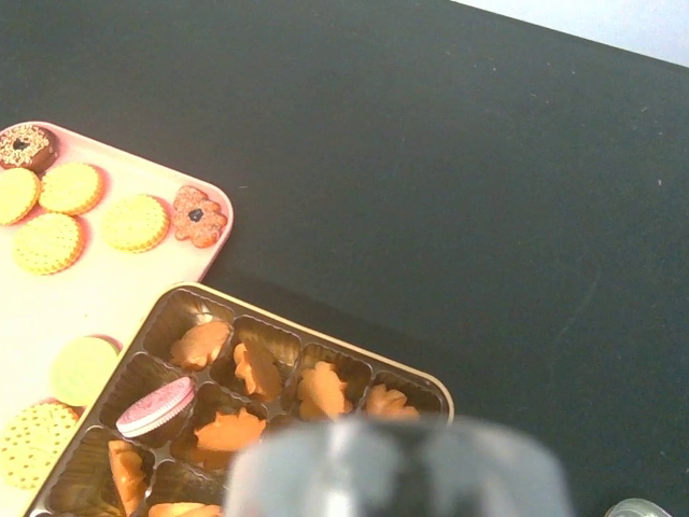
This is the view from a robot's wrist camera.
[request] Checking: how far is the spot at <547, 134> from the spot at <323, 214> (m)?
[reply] 0.223
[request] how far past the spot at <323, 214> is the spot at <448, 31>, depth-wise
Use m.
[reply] 0.121
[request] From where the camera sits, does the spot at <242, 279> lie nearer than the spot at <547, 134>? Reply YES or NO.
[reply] YES.
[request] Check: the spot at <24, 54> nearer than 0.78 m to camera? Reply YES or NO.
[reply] YES.
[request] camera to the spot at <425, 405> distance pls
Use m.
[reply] 0.261
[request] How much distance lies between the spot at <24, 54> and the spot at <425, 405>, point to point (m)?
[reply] 0.483
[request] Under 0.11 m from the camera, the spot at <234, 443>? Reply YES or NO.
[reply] NO.
